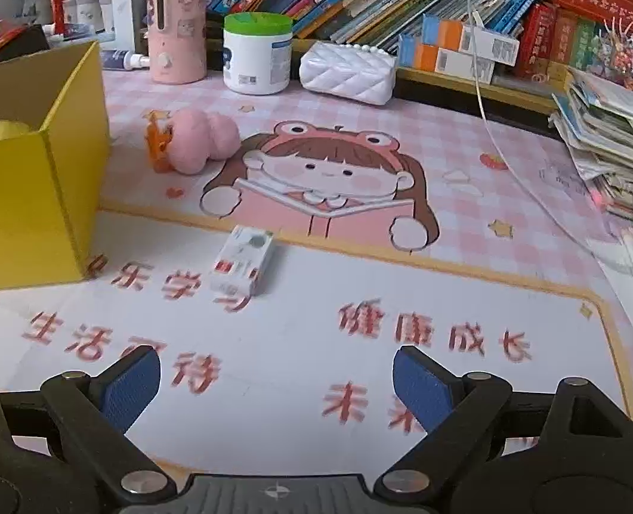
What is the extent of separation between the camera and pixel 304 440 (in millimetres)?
225

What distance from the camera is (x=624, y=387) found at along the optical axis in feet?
0.865

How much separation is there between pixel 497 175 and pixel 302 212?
9.64 inches

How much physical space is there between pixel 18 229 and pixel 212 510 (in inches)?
10.51

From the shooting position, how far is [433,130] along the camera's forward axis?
1.770ft

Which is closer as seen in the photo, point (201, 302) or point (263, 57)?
point (201, 302)

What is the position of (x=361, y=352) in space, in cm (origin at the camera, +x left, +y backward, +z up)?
(-2.9, -27.4, -5.9)

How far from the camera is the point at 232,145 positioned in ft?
1.372

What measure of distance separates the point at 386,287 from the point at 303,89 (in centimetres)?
38.3

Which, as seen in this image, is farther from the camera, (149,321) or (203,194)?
(203,194)

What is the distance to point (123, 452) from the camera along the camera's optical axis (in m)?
0.061

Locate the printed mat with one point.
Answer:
(404, 442)

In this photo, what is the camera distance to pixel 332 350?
27.2cm

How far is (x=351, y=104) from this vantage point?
1.875ft

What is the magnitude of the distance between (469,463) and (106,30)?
3.277ft

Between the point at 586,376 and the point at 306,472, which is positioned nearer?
the point at 306,472

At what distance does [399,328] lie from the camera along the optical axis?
0.959 ft

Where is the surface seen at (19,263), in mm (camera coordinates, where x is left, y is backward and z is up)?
(204, -258, -6)
